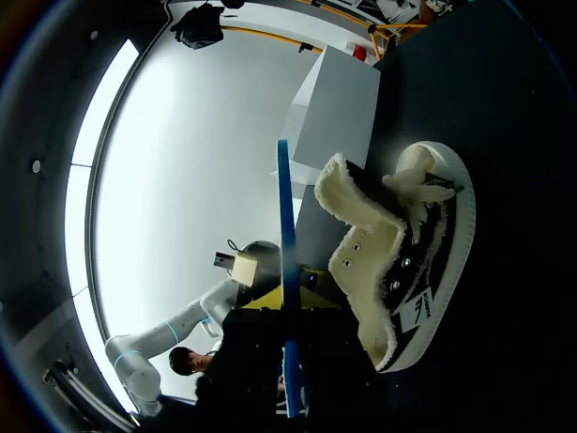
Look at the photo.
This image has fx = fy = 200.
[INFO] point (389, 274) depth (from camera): 119 millimetres
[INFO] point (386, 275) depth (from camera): 119 millimetres
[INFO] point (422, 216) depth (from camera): 131 millimetres
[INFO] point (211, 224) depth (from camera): 1464 millimetres
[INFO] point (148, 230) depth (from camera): 1341 millimetres
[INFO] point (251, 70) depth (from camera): 1385 millimetres
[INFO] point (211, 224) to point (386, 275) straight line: 1502 millimetres
